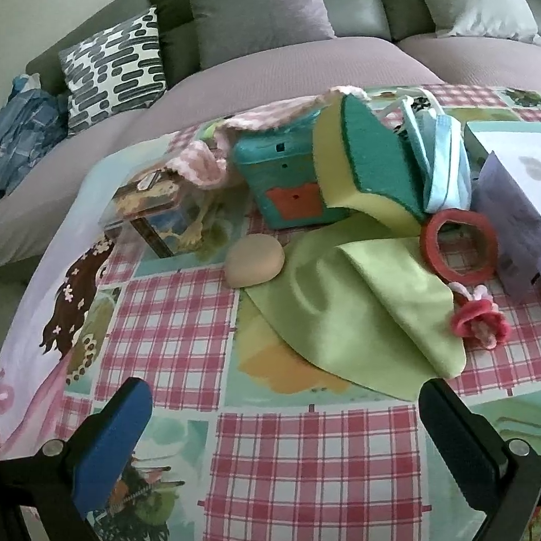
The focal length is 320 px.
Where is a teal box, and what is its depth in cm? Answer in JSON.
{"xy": [275, 160], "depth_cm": 20.9}
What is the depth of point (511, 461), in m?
0.06
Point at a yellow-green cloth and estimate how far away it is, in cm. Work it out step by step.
Pixel: (352, 300)
Opposite edges: (304, 358), (427, 270)
Apparent size = √((427 - 304)² + (358 - 270)²) = 151 px
Real size ≈ 9.8 cm
Distance from the camera = focal length · real size / apparent size = 320 · 9.8 / 151 = 20.8 cm
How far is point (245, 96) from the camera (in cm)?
53.5
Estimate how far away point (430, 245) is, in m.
0.19
